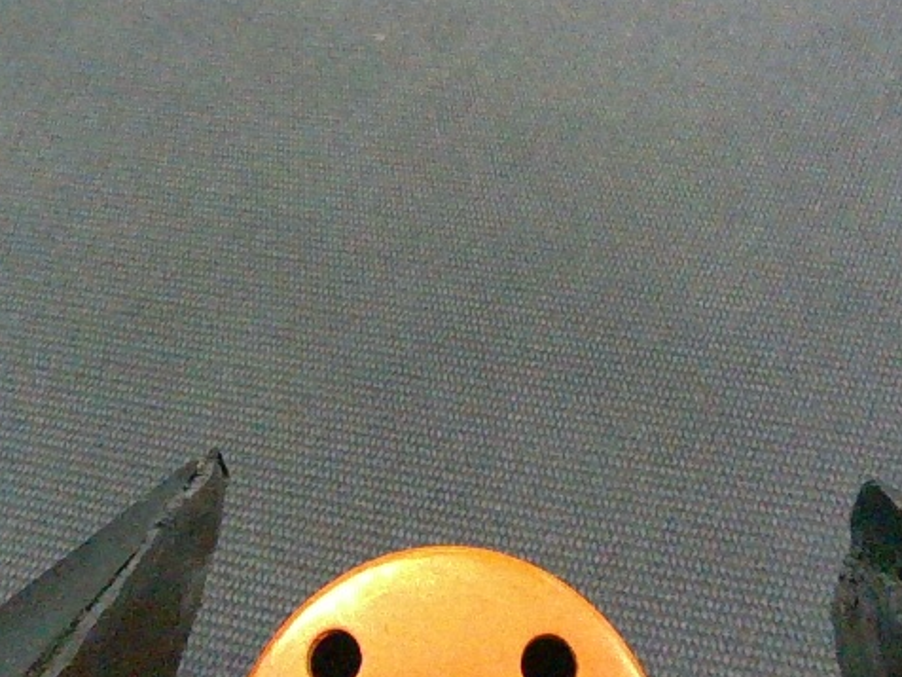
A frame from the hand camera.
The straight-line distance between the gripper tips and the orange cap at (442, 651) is 0.027 m.
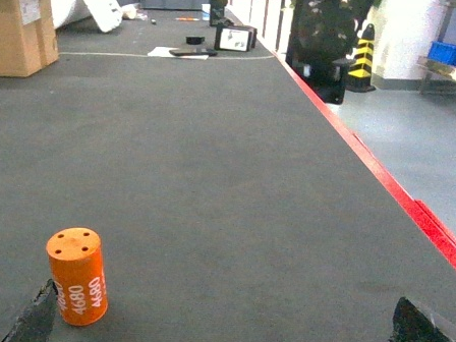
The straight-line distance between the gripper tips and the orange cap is 0.262 m.
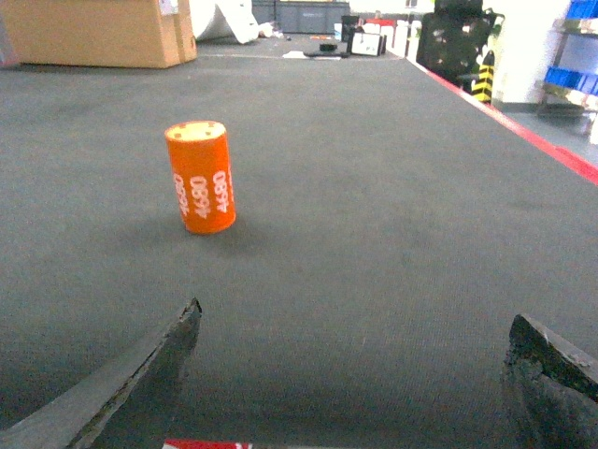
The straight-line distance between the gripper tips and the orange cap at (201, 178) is 0.220 m.
